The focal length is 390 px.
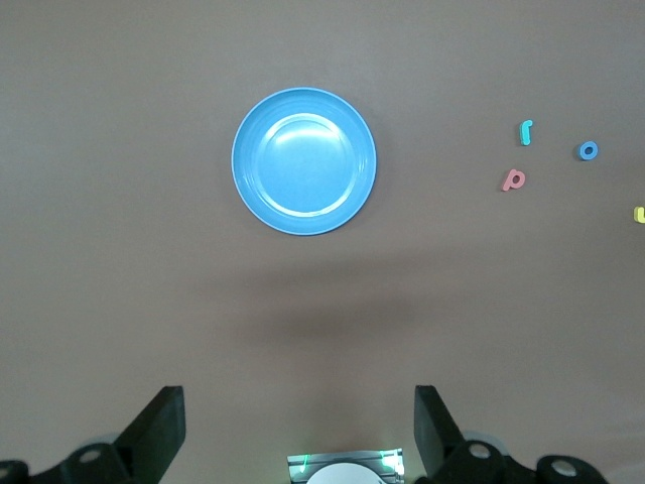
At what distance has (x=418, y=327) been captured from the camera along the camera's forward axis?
0.606m

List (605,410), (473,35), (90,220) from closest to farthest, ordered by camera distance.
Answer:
1. (473,35)
2. (90,220)
3. (605,410)

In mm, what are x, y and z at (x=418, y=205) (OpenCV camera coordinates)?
(135, -60, 567)

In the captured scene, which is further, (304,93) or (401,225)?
(401,225)

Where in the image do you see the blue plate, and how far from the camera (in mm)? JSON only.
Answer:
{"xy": [303, 162], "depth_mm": 551}

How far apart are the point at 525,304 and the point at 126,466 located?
608 millimetres

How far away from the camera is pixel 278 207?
1.850 ft

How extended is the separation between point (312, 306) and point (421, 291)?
0.167 meters

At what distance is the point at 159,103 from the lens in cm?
54.5

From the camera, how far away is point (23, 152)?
56.2cm

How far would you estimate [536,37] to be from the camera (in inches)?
20.37

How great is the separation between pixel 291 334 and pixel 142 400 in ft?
0.917

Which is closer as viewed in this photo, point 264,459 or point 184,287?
point 184,287

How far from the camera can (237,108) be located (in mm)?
544

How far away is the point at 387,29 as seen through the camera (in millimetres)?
519

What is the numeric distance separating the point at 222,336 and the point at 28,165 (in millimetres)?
379

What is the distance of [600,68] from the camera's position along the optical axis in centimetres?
52.4

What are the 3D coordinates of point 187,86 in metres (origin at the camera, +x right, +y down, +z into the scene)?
(-0.191, -0.222, 0.539)
